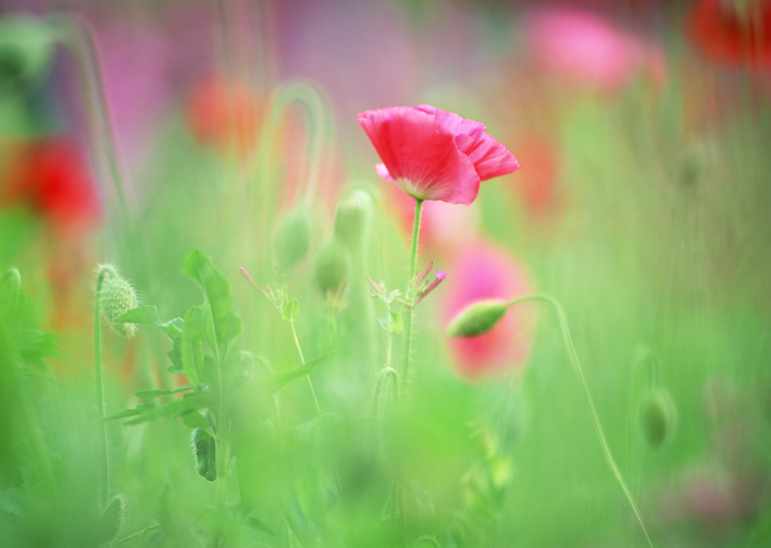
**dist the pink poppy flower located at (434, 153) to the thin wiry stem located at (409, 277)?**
~45 millimetres

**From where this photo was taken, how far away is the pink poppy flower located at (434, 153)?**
~307 millimetres

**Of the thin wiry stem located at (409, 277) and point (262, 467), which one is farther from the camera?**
The thin wiry stem located at (409, 277)

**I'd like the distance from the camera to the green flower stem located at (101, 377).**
~286 millimetres

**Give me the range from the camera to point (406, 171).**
~313 millimetres

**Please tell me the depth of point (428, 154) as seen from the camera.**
~307 millimetres

